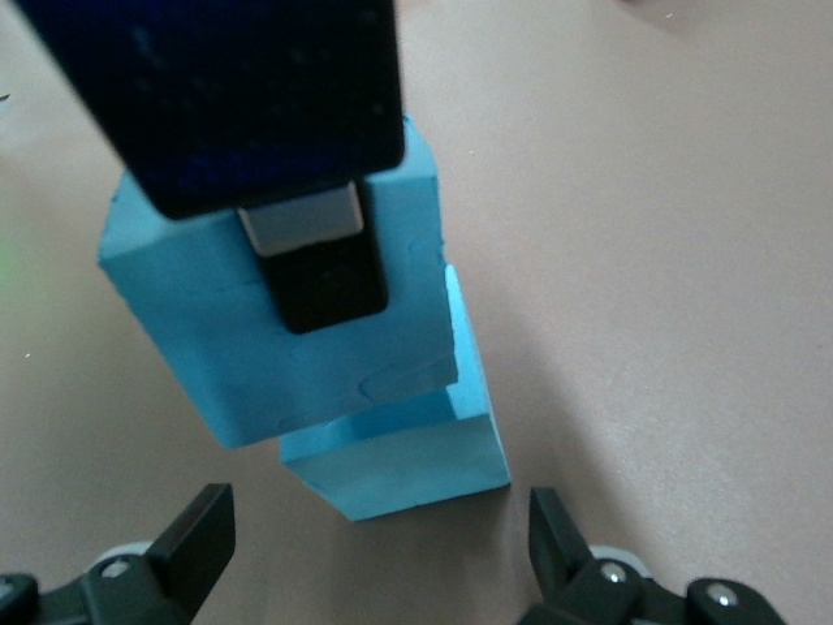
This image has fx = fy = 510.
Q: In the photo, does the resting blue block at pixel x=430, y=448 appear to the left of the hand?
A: No.
